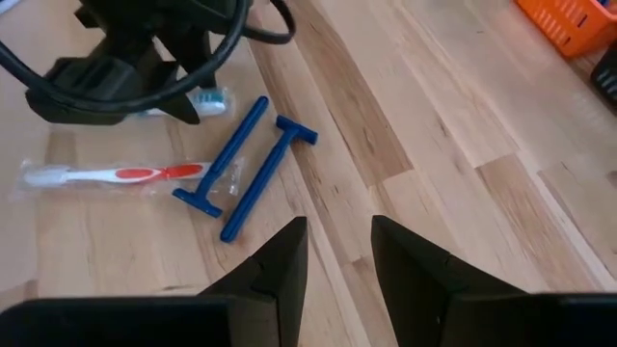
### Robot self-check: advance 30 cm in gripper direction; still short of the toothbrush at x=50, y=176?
Nope

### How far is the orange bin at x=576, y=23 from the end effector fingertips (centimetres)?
Approx. 29.6 cm

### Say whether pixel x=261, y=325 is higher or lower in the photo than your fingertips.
Lower

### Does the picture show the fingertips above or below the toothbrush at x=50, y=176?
Below

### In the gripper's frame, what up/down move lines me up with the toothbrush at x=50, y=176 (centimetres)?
Down 3.9 cm

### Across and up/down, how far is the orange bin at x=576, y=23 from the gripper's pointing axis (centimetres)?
Right 20.9 cm; up 8.2 cm

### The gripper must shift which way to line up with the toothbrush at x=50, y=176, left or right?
Left

